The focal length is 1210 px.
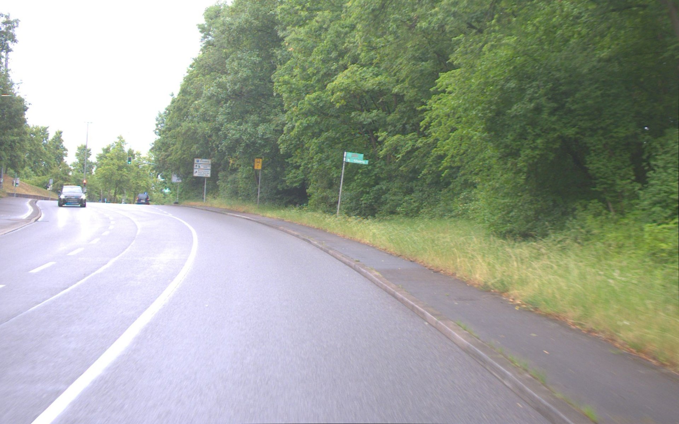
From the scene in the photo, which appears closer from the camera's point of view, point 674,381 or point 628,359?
point 674,381

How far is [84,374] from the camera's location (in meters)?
10.0

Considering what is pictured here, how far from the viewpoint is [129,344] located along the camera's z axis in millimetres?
11993

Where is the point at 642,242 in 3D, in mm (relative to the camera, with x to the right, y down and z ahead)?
(5139, 580, 20402)

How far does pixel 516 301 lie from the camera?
629 inches

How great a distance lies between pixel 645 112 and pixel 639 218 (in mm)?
2104

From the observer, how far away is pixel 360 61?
46.8m

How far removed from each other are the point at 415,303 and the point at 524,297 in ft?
4.72

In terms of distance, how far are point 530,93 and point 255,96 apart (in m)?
50.2

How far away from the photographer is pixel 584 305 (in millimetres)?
13181

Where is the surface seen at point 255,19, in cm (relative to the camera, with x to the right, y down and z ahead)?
(-489, -1115, 7237)

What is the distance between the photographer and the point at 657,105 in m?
27.7

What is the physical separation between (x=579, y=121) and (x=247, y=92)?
170 ft

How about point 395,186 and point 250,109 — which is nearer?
point 395,186

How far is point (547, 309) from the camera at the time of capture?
1450 centimetres

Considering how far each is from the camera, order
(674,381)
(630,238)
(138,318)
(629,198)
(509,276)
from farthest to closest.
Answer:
(629,198) > (630,238) > (509,276) > (138,318) > (674,381)

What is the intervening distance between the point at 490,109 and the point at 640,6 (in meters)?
3.62

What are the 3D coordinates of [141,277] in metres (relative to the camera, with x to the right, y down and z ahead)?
(-3.34, 1.19, 20.70)

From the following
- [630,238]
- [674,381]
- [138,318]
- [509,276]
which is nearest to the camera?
[674,381]

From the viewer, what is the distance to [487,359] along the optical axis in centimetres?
1081

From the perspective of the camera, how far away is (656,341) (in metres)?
10.7

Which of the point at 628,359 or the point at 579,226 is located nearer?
the point at 628,359

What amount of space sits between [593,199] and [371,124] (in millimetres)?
25568
